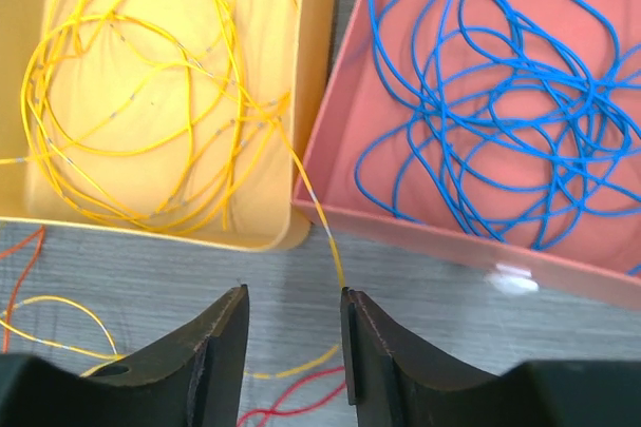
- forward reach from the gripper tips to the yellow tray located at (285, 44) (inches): 6
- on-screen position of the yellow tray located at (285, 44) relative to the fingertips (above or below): above
